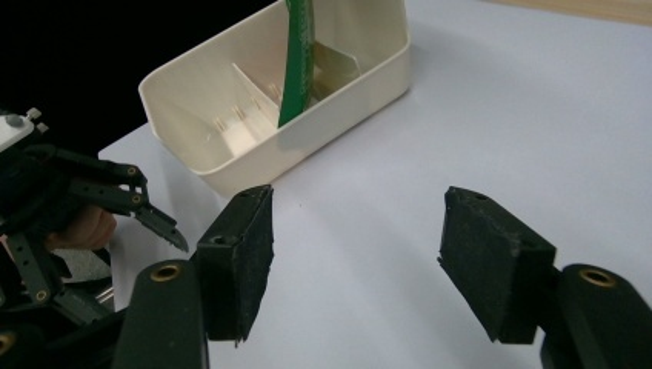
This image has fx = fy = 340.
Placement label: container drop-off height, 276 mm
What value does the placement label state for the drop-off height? 276 mm
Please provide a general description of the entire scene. Two black gripper jaws extend into the foreground above a pale work surface. Beyond them stands an open, cream-coloured container with a green item inside it. Another black mechanical gripper, with part of a hand near it, is visible at the left.
Straight-line distance, pixel (177,272) to the tray at (232,163)? [m] Format: JSON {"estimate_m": 0.205}
Depth check: is the tray at (232,163) in front of pixel (585,231) from the camera's point of view? Format: JSON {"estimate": false}
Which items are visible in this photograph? Container, green item, grippers, table, part of a hand
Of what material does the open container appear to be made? The container appears to be made of plastic.
